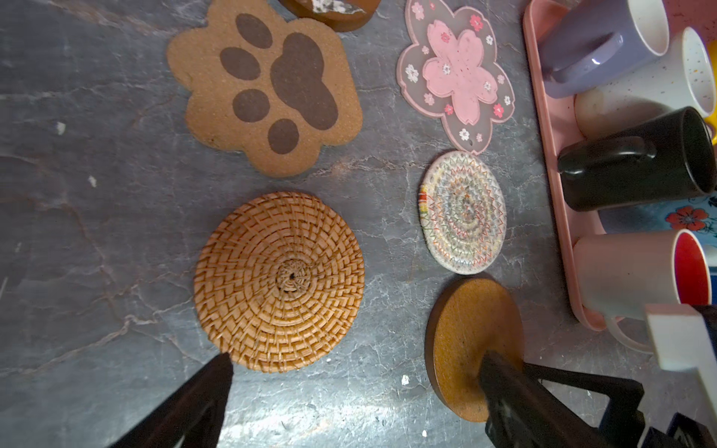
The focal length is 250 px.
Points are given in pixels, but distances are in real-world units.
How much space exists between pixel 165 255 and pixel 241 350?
0.07 metres

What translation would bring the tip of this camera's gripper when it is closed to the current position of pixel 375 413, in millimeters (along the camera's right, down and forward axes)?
(15, 80, 90)

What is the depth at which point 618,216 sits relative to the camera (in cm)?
31.4

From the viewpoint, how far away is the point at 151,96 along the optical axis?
5.89 inches

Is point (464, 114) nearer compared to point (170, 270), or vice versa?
point (170, 270)

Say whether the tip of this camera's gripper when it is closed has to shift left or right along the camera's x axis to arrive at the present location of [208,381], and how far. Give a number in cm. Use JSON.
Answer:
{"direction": "left", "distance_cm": 4.7}

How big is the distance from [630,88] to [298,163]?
14.73 inches

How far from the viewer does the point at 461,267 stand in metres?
0.22

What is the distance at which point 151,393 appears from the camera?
0.14 meters

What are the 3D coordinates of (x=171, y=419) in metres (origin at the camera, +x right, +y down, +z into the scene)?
(-0.048, 0.048, 0.066)

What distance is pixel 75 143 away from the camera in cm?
13.4

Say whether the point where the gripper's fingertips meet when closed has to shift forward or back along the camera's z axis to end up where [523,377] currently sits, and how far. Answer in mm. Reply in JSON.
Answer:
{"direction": "back", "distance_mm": 17}

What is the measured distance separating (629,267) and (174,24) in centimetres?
41.7

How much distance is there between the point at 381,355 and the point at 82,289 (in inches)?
7.16

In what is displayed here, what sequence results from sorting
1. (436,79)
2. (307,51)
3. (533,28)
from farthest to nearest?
(533,28), (436,79), (307,51)

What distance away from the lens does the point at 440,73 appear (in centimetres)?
24.3

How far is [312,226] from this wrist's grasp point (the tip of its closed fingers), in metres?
0.10

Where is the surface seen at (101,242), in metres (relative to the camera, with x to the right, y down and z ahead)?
(-0.135, 0.010, 0.134)

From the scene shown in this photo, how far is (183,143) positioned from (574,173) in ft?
1.20

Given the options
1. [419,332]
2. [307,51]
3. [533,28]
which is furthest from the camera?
[533,28]

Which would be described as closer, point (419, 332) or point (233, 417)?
point (233, 417)

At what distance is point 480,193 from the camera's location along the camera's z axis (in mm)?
243

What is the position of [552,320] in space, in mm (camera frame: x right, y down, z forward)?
(216, 101, 277)

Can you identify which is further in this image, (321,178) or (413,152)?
(413,152)

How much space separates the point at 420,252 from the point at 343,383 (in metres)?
0.11

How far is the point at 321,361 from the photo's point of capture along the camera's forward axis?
173 millimetres

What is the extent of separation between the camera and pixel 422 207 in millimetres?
214
